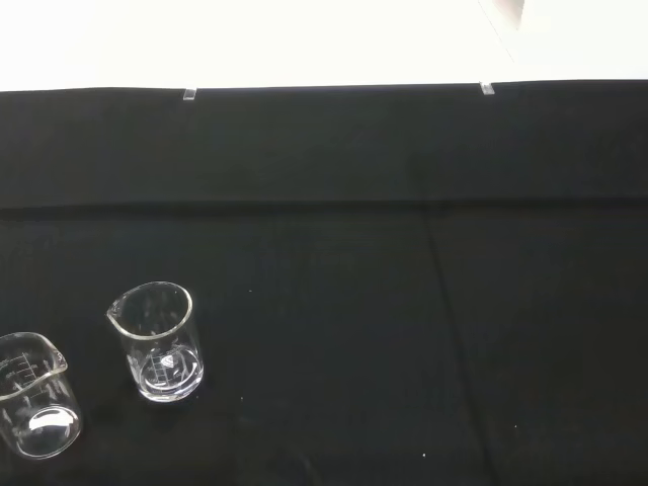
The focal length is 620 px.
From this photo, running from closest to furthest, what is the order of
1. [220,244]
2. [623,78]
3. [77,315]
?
1. [77,315]
2. [220,244]
3. [623,78]

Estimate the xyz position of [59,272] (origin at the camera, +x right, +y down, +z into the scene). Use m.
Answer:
(-0.307, 0.034, 0.715)

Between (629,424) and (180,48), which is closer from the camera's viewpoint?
(629,424)

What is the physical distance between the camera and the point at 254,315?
66.7cm

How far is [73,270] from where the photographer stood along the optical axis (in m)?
0.718

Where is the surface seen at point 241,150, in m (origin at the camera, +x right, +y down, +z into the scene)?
(-0.126, -0.137, 0.912)

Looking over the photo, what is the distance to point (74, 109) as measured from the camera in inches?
39.22

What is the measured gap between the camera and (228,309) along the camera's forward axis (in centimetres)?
67.3

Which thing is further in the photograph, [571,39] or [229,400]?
[571,39]

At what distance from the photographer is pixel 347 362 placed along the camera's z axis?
619 mm

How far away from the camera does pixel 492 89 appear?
105.7cm

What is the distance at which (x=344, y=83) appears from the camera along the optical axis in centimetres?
108.0

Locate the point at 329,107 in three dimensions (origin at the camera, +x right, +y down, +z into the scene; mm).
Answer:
(5, -222, 1009)

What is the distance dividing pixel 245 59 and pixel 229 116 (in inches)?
8.48

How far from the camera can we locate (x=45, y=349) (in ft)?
1.749

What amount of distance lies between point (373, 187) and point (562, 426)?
39.8 centimetres

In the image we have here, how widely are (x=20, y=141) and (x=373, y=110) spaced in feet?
1.765

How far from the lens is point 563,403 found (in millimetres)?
586

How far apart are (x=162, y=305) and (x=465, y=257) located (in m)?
0.359

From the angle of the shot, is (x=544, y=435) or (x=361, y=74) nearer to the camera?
(x=544, y=435)

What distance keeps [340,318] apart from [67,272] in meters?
0.320

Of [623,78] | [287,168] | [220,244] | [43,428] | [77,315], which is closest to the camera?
[43,428]

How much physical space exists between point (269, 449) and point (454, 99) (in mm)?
691
